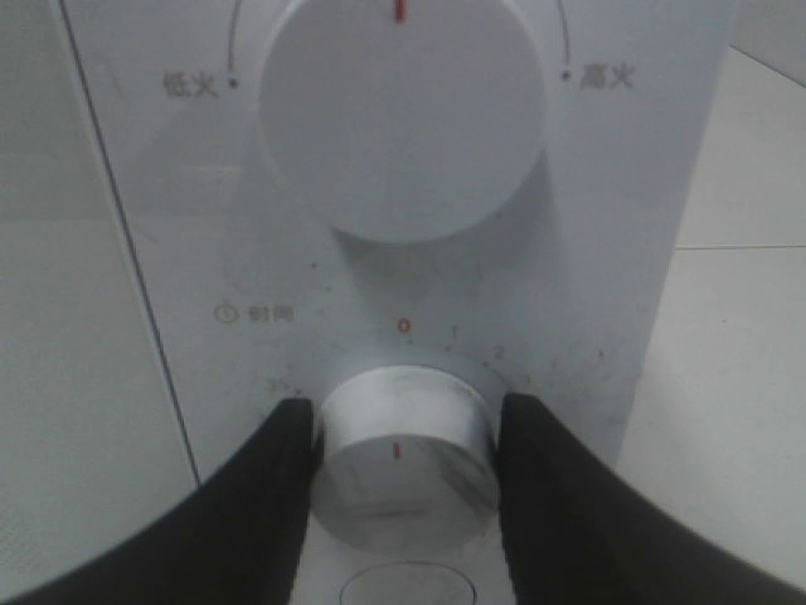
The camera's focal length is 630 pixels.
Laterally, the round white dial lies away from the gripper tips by 0.1 cm left.
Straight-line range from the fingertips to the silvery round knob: 0.7 cm.
